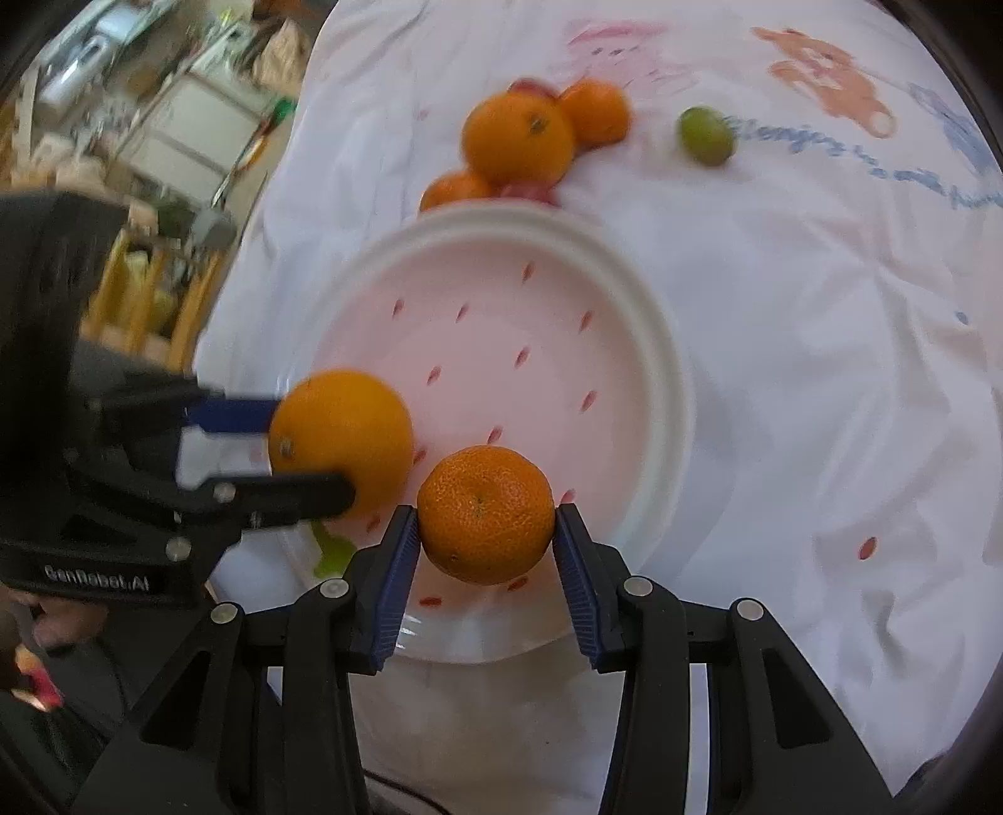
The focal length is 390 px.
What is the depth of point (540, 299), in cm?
16.7
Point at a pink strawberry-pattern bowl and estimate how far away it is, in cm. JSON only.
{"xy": [513, 332], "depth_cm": 17.1}
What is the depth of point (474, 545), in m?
0.102
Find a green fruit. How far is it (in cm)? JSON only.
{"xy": [705, 134], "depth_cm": 13.1}
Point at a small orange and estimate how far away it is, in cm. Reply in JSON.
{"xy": [486, 502], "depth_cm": 10.5}
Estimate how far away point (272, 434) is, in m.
0.137
